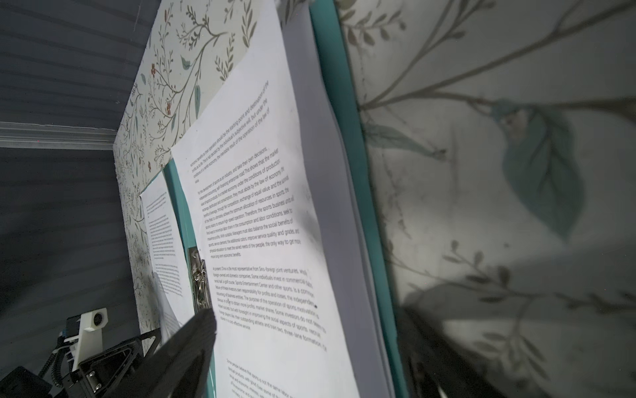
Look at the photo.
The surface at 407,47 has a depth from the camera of 83mm.
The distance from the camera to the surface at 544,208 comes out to 63mm.
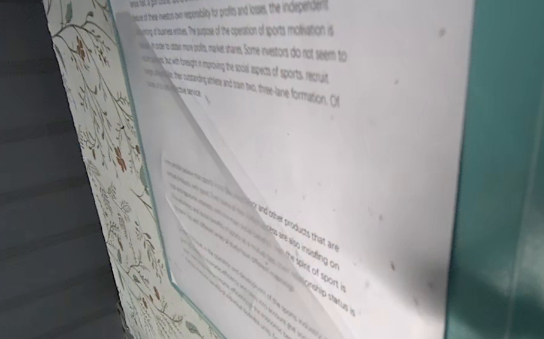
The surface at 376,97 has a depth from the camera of 97mm.
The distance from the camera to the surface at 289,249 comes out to 150mm.
